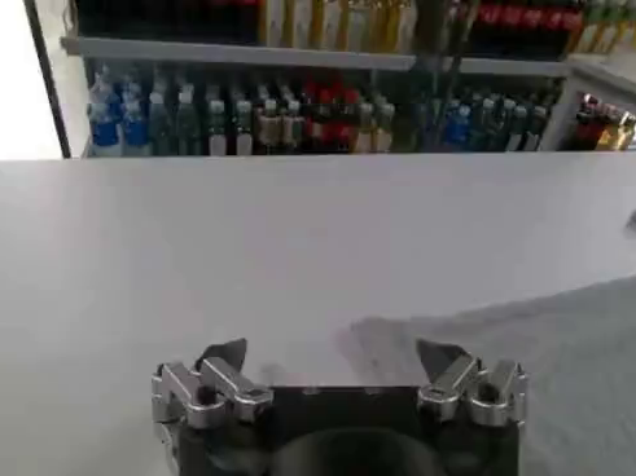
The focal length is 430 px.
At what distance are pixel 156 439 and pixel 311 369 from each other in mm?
88

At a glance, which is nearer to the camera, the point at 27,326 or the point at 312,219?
the point at 27,326

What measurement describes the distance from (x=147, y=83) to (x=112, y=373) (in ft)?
3.812

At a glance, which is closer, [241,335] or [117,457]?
[117,457]

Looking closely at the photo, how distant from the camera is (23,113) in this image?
5.047ft

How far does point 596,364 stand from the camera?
0.273 m

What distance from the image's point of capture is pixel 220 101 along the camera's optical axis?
3.777 ft

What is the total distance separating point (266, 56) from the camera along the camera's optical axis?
1075 millimetres

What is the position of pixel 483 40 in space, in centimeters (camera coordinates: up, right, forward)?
(58.1, 48.7, 127.0)

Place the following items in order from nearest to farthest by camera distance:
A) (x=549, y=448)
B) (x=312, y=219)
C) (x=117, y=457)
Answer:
(x=117, y=457), (x=549, y=448), (x=312, y=219)

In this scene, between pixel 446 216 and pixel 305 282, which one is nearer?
pixel 305 282

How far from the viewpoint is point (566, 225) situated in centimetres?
41.2

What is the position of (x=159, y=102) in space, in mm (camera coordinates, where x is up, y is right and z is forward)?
(345, -404, 1081)

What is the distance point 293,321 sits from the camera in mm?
271

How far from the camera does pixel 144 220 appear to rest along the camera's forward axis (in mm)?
336

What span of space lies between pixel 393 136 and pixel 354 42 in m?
0.327

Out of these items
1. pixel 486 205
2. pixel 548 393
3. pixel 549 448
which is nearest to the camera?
pixel 549 448

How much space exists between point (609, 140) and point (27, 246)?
1.865 meters

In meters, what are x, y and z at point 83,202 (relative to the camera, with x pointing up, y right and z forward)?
(0.029, -0.192, 0.344)

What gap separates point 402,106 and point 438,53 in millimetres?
212

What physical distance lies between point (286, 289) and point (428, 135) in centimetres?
105.8

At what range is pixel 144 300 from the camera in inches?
10.58

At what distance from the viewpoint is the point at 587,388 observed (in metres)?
0.256
